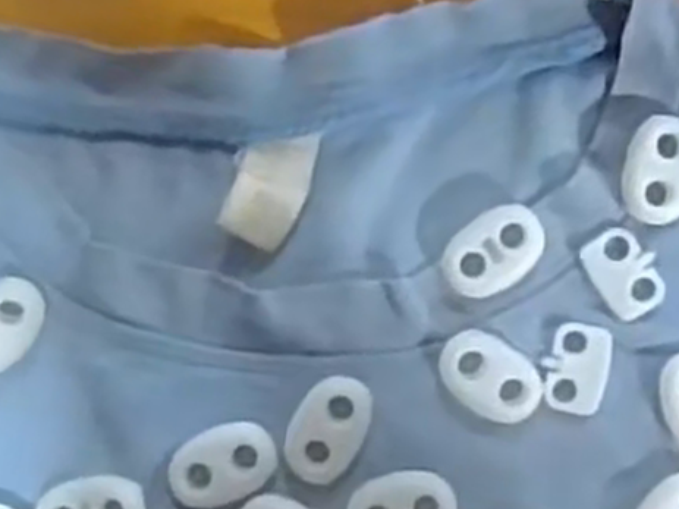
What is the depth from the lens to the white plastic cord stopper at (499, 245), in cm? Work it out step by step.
Opposite edges: (449, 285), (538, 218)
Actual size across the line of sight ≈ 2.3 cm
Apparent size = √((538 − 449)² + (285 − 218)²) = 111 px
Focal length ≈ 1160 px
Depth = focal length × actual size / apparent size = 1160 × 2.3 / 111 = 24.0 cm
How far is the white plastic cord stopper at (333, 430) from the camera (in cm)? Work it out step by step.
Opposite edges: (359, 380), (300, 478)
Actual size across the line of sight ≈ 2.3 cm
Apparent size = √((359 − 300)² + (478 − 380)²) = 114 px
Depth = focal length × actual size / apparent size = 1160 × 2.3 / 114 = 23.4 cm
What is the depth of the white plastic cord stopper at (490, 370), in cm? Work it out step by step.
Opposite edges: (443, 346), (535, 410)
Actual size across the line of sight ≈ 2.3 cm
Apparent size = √((535 − 443)² + (410 − 346)²) = 112 px
Depth = focal length × actual size / apparent size = 1160 × 2.3 / 112 = 23.8 cm
